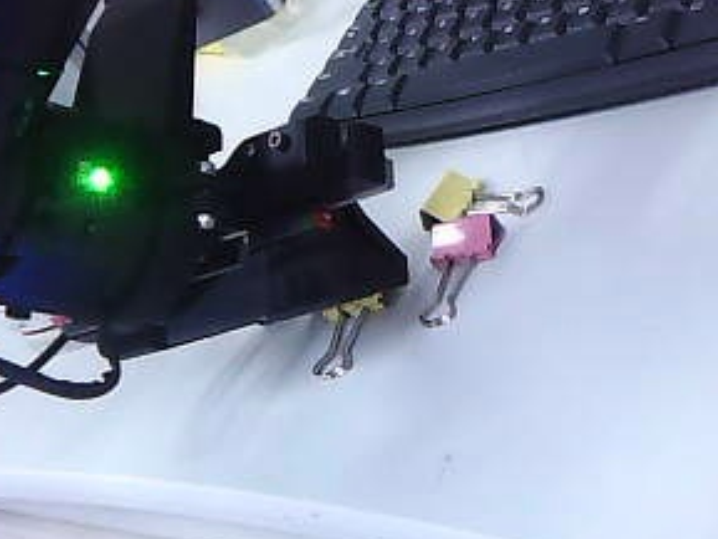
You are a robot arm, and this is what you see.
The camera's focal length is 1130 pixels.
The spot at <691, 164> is zero centimetres above the work surface.
